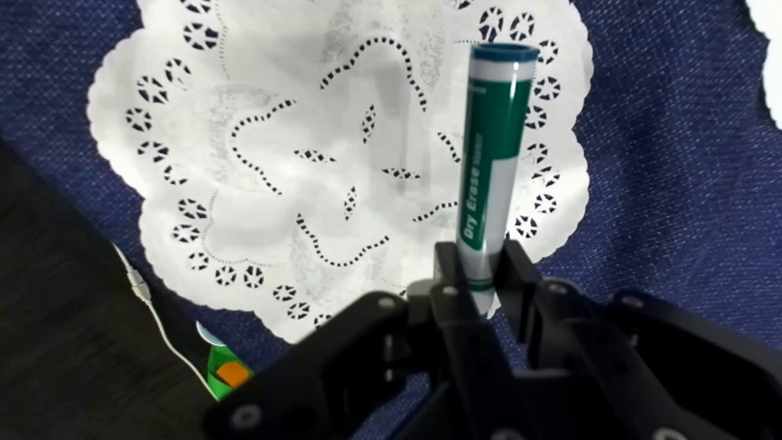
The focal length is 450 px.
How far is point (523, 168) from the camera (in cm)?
24.5
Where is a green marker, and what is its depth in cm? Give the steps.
Position in the image: (496, 159)
Edges: (461, 173), (513, 182)
Span in pixels = √((513 − 461)² + (182 − 173)²) = 53 px
Real span ≈ 1.6 cm
Distance from the camera = focal length × real span / span in pixels = 450 × 1.6 / 53 = 13.6 cm
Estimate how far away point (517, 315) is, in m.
0.139
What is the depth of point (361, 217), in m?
0.248
